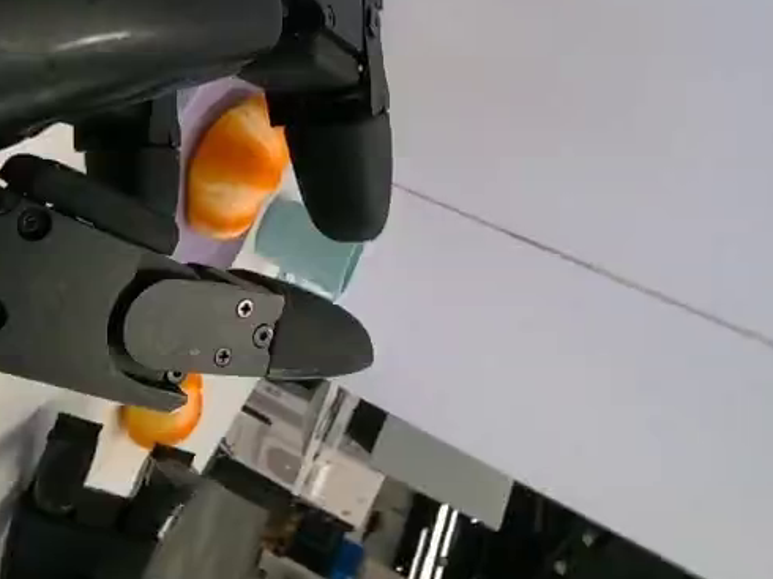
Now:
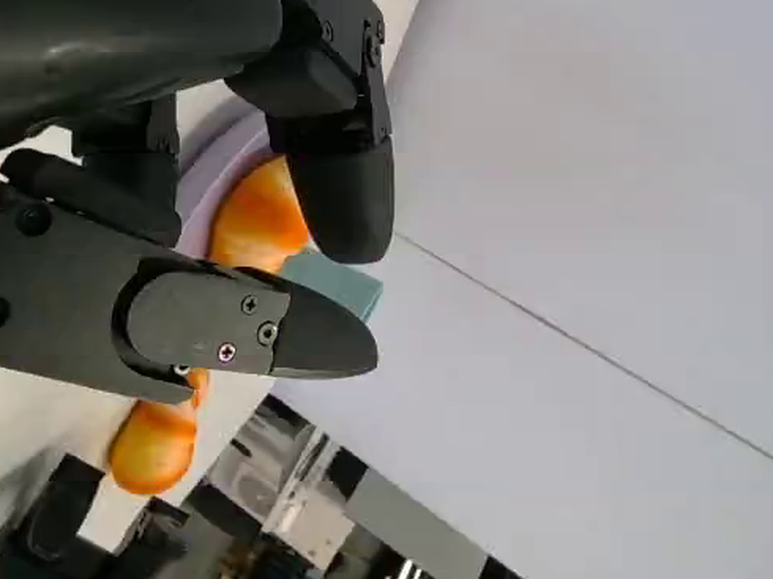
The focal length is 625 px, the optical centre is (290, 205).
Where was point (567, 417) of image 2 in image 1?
[569, 335]
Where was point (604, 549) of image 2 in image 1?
[620, 459]
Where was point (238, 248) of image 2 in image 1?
[213, 194]
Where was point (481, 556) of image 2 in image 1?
[508, 483]
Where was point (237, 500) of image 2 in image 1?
[265, 473]
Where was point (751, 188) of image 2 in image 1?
[722, 80]
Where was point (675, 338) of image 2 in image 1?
[665, 241]
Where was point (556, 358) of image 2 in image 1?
[551, 278]
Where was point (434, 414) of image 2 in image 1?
[440, 351]
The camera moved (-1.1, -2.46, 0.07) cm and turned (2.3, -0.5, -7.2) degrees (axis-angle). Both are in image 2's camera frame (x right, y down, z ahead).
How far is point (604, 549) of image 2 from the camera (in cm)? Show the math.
Match in image 1: (620, 459)
Lens distortion: too large to triangulate
Depth: about 74.8 cm
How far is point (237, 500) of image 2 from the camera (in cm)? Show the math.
Match in image 1: (265, 473)
Lens distortion: small
Without the rotation = (265, 473) rotated by (-2.3, 0.5, 7.2) degrees = (234, 498)
Disparity in x = 234 - 237 = -3 px, too small to triangulate
Depth: about 352.7 cm
